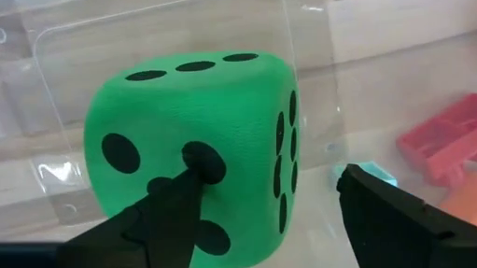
1. if the hand moves 100 millimeters straight ahead, does it still fall short of the red block at (x=464, y=135)
Reply YES or NO.
NO
2. In the eye-in-hand camera, how far vertically is the green die from the gripper's approach line (millimetres)? Number only. Positive means down.
-27
3. left or right to line up w/ the red block at (x=464, y=135)?
right
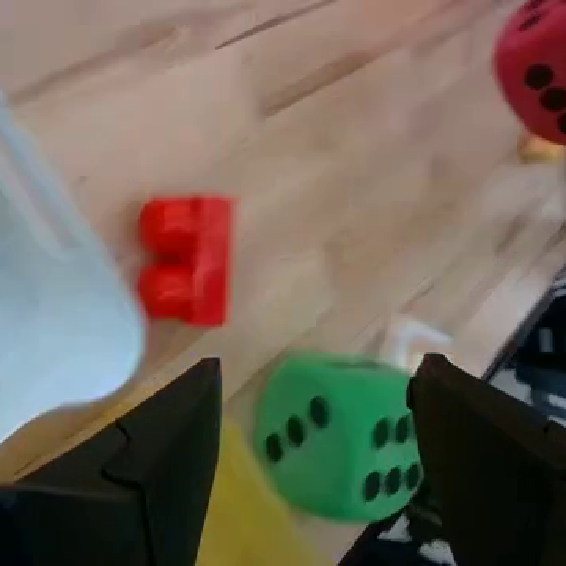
4. if the hand moves 200 millimeters straight ahead, does it still fall short of the red block at (x=183, y=222)
Reply YES or NO.
NO
5. In the eye-in-hand camera, how far vertically is the yellow block at (x=239, y=536) from the gripper's approach line (millimetres)? Number only. Use signs: + is down.
199
6. left or right to line up w/ the red block at (x=183, y=222)?
left
